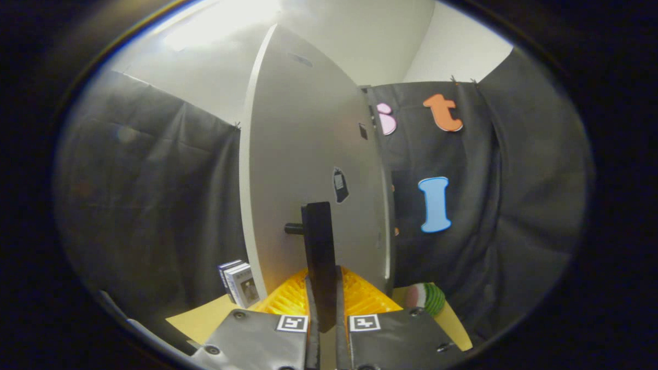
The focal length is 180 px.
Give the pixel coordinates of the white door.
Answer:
(303, 155)

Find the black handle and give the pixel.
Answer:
(319,254)

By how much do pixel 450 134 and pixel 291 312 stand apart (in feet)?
3.168

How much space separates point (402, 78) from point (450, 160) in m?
2.092

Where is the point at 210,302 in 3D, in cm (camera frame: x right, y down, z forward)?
(-63.0, 69.2, 57.7)

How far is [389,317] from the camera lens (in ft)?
0.190

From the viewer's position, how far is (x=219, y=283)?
0.739 meters

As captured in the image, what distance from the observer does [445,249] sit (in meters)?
0.692

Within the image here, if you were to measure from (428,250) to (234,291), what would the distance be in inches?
37.59

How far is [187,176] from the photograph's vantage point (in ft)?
2.362

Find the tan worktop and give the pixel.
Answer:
(204, 319)

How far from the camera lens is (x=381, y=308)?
0.239 feet

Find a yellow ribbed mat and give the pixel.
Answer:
(357,298)

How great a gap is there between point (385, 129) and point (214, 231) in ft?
3.752

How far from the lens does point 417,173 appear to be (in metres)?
0.794

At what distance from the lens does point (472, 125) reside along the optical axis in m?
0.636

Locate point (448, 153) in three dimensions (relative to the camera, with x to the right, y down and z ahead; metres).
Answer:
(0.574, -0.184, 0.717)

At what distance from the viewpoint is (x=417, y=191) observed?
78.9cm

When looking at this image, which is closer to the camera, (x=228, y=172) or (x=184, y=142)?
(x=184, y=142)

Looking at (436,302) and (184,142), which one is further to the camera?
(184,142)

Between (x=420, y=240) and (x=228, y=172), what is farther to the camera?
(x=228, y=172)
